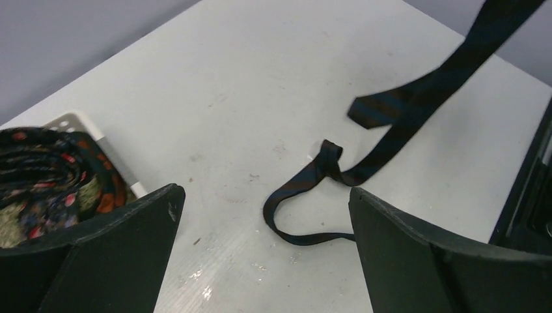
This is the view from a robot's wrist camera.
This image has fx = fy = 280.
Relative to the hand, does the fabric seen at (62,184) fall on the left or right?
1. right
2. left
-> 2
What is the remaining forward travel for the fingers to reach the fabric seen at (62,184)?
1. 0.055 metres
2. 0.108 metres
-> 2
